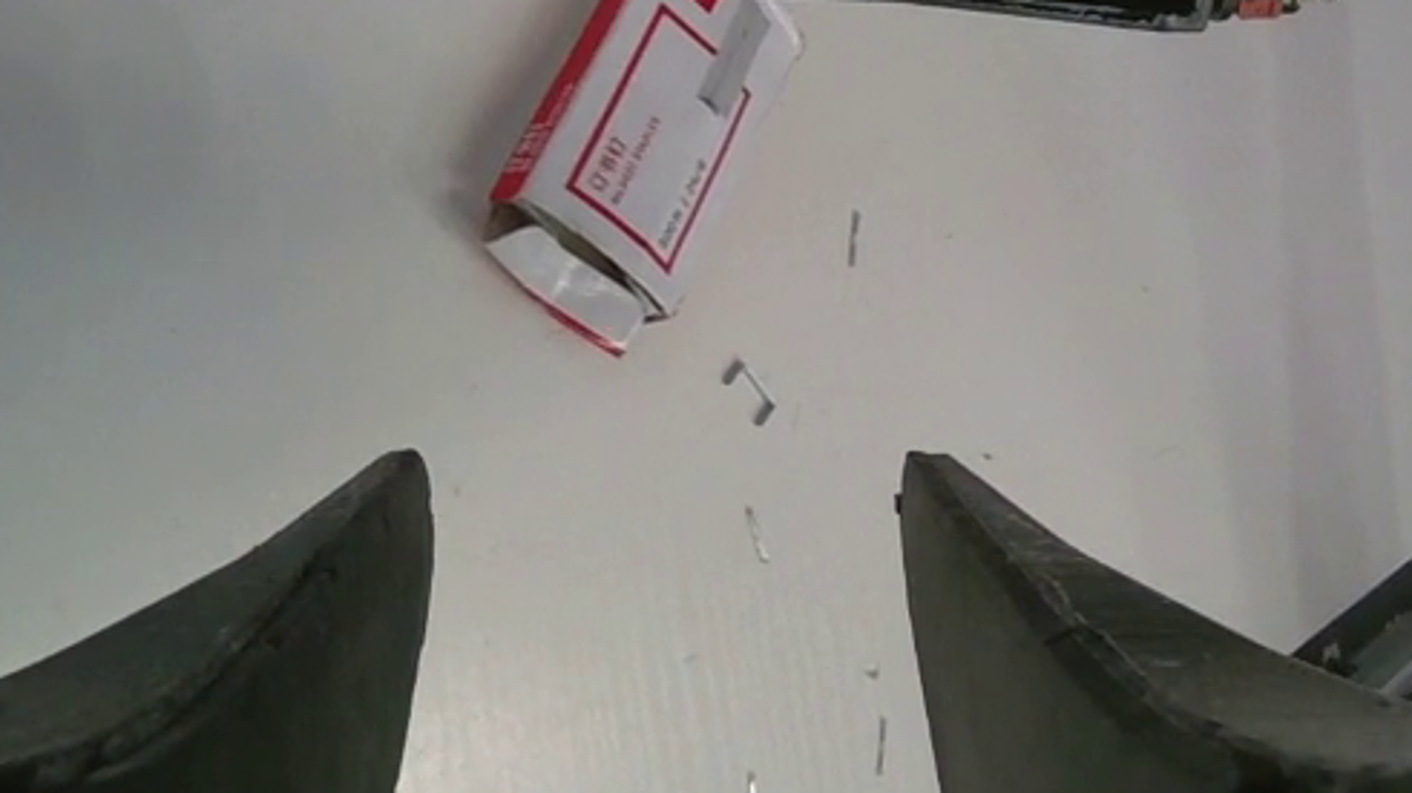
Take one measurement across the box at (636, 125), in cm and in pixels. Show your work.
True size ≈ 3.8 cm
Opposite edges: (556, 81), (734, 180)
Size in pixels = √((734 - 556)² + (180 - 81)²) = 204 px
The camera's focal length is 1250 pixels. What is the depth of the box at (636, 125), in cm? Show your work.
Depth = focal length × true size / size in pixels = 1250 × 3.8 / 204 = 23.3 cm
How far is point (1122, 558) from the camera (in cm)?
35.4
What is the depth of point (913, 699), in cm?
28.9
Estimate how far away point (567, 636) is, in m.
0.223
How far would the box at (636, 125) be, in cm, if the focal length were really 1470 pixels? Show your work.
Depth = focal length × true size / size in pixels = 1470 × 3.8 / 204 = 27.4 cm
